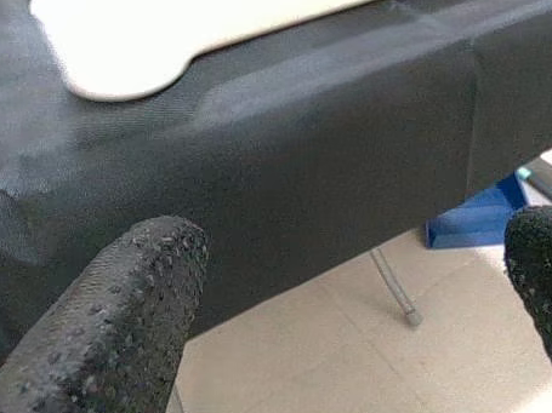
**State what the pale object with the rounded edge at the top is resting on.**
The pale object is on the black cloth.

**Along the optical axis, what's the offset from point column 109, row 200 to point column 345, row 119? (in mm) Use a full sentence.**
The depth gap between point column 109, row 200 and the farther point column 345, row 119 is 33 mm.

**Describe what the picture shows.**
Two dark, textured gripper fingers reach toward a surface draped in black cloth with a pale, rounded-edged object on it, while a metal leg and a blue container are visible on the tiled floor below.

**Please tell me the depth of point column 461, row 165 as seen from the camera. (in mm) Use a full sentence.**
Point column 461, row 165 has a depth from the camera of 299 mm.

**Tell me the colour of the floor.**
The floor is beige.

**Tell me how far into the scene point column 260, row 72 sits, measured from the camera. (in mm) Use a full sentence.**
The range from the camera to point column 260, row 72 is 240 mm.

